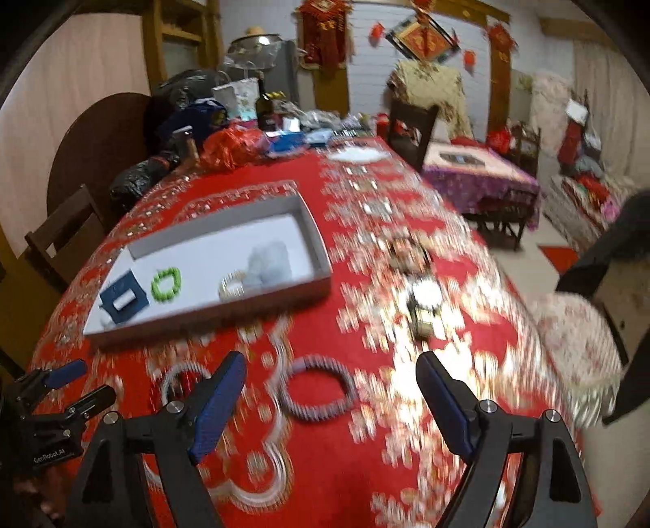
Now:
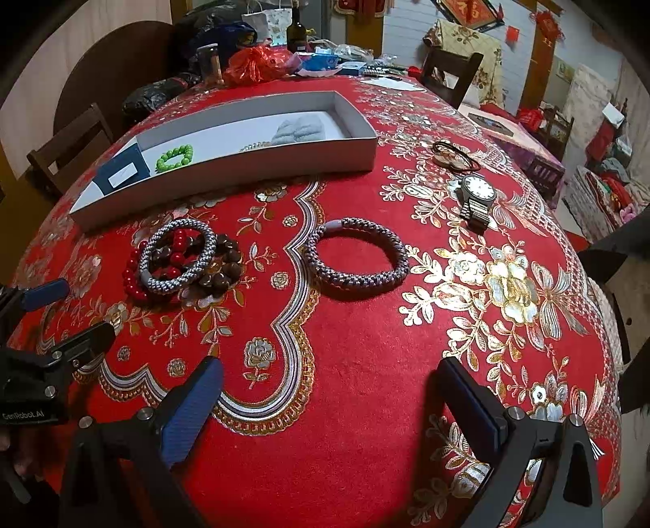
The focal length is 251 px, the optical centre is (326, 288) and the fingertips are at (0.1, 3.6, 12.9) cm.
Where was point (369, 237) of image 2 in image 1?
[327, 372]
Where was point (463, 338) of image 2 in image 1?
[399, 442]
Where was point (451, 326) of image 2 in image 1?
[389, 435]
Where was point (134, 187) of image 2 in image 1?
[138, 324]
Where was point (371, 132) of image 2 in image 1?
[327, 265]
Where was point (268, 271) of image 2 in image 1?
[256, 406]
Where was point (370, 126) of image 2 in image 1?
[326, 255]
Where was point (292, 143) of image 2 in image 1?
[261, 292]
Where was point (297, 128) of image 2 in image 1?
[265, 264]
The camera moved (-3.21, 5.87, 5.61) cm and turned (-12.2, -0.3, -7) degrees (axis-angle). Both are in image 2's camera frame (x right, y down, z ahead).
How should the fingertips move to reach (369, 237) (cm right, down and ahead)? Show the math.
Match in image 1: (327, 372)
Lens distortion: small
With the camera's turn undone = (327, 372) rotated by (12.2, 0.3, 7) degrees = (322, 315)
Parallax in y = 315 - 237 = 78 px
Pixels from centre = 315 - 288 = 27 px
Depth = (focal length * move down - pixels from centre * move ahead) / parallax = (251 * 5.87 - 27 * 5.61) / 78 = (1473.37 - 151.47) / 78 = 1321.9 / 78 = 16.9 cm
Right of the camera = (x - centre x) * depth / focal length = (369 - 326) * 16.9 / 251 = 2.9 cm
Down from the camera = (y - centre y) * depth / focal length = (237 - 288) * 16.9 / 251 = -3.4 cm
Offset = (right, down, depth) - fingertips = (2.9, -3.4, 16.9) - (0.1, 3.6, 12.9) = (2.8, -7.0, 4.0) cm
Is that point where the fingertips would close? no
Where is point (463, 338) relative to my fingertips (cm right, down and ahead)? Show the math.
Match in image 1: (399, 442)
Lens distortion: too large to triangulate
Depth by eye ~ 12.1 cm
Right of the camera ~ 7.5 cm
Down from the camera ~ 2.7 cm
Offset = (right, down, depth) - fingertips = (7.5, 2.7, 12.1) - (0.1, 3.6, 12.9) = (7.4, -0.9, -0.8) cm
Is that point where the fingertips would close? no
